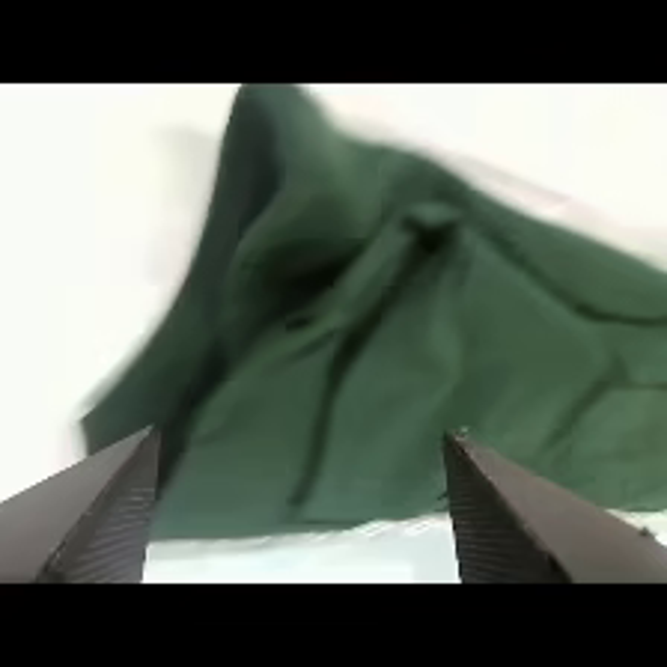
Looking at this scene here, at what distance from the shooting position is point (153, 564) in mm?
313

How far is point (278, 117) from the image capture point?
0.823ft

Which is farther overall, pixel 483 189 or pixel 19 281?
pixel 483 189

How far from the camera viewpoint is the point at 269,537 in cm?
34.2

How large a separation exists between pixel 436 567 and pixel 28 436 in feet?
0.83

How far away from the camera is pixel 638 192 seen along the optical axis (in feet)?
1.30

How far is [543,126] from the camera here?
34.4cm

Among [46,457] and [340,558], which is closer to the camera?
[46,457]

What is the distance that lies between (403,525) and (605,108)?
0.24 m

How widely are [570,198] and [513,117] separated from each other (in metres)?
0.06

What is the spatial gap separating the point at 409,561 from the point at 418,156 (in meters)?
0.23

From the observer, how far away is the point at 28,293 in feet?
0.81

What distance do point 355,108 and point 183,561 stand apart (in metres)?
0.21

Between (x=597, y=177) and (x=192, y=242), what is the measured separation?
22.6cm

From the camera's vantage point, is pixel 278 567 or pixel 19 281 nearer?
pixel 19 281

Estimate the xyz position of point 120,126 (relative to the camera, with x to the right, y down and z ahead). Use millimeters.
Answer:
(-65, -75, 245)

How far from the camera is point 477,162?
0.33 m

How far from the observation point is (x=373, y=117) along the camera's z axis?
29.6 centimetres

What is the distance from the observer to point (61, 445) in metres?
0.27

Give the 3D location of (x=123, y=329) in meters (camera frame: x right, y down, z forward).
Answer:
(-0.070, -0.006, 0.268)

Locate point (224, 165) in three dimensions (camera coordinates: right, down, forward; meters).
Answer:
(-0.032, -0.067, 0.265)
